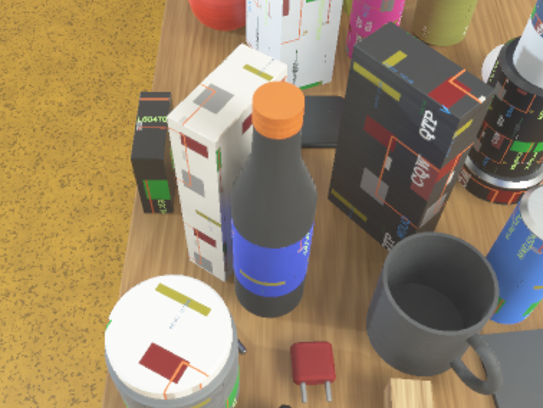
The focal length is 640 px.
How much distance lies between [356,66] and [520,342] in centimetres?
26.2

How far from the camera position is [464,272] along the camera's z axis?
50.5 centimetres

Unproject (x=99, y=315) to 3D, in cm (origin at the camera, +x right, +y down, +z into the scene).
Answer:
(-36.3, 23.5, 134.1)

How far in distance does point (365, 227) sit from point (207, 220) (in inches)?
6.54

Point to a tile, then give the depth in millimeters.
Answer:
(539, 379), 504 millimeters

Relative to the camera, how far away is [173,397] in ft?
1.291

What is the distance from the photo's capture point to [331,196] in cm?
59.6

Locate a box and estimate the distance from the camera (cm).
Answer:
(154, 154), 52.4 cm

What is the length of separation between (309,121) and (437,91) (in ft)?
0.779

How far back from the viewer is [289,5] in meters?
0.582

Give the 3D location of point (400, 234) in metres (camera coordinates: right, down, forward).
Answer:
(0.109, 0.026, 0.543)

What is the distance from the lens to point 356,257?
0.570m

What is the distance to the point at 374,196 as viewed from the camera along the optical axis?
539mm

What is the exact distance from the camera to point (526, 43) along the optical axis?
484mm

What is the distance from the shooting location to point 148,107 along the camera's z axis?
554 millimetres
